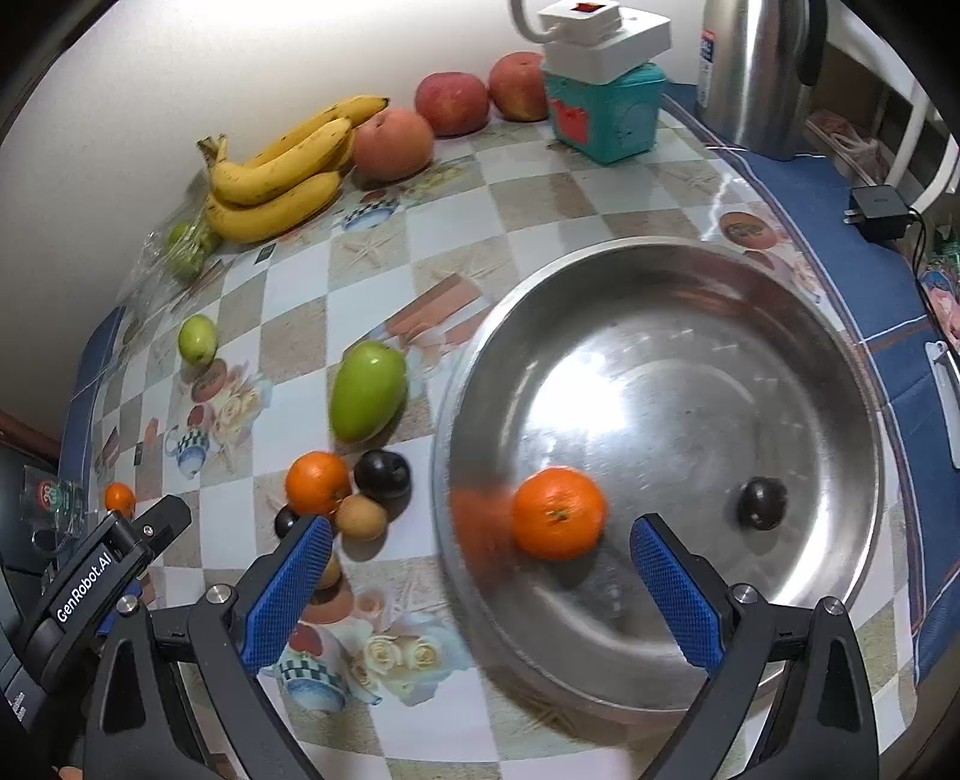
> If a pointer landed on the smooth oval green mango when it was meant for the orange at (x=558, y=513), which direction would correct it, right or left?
Right
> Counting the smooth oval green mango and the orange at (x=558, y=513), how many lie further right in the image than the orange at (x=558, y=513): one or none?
None
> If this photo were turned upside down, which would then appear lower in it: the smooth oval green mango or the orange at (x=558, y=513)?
The smooth oval green mango
